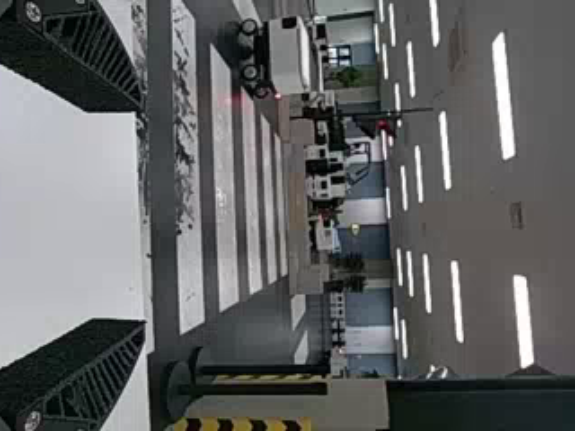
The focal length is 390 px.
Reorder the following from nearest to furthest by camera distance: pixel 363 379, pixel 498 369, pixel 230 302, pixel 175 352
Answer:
pixel 175 352
pixel 363 379
pixel 230 302
pixel 498 369

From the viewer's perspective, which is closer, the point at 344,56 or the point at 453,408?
the point at 453,408

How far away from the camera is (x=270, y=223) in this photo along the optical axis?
530.6 cm

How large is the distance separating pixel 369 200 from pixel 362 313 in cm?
396.2

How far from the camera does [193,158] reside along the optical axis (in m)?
2.759

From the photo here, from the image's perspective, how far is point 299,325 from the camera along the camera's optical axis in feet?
23.904

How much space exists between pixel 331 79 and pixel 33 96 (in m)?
14.123

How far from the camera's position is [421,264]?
8.648 metres

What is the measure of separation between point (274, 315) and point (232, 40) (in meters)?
3.340

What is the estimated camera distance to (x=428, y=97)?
712.3cm

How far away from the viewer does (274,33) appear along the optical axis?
4.194 m

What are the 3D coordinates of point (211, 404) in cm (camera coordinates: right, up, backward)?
(-47.2, -117.3, -240.8)

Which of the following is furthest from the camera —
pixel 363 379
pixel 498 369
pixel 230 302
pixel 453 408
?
pixel 498 369

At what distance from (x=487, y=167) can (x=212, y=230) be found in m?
3.290

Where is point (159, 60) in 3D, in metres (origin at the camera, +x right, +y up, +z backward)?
(-0.769, 0.932, -2.323)

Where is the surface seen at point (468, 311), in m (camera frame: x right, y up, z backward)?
(2.542, -1.356, -5.476)

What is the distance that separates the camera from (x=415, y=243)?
30.033ft

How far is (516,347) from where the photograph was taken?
3.930 metres

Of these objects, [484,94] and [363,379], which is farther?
[484,94]

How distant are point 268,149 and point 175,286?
3.368 m

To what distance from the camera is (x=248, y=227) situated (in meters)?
4.146

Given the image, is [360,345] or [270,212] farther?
[360,345]

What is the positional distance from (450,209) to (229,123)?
13.489 ft
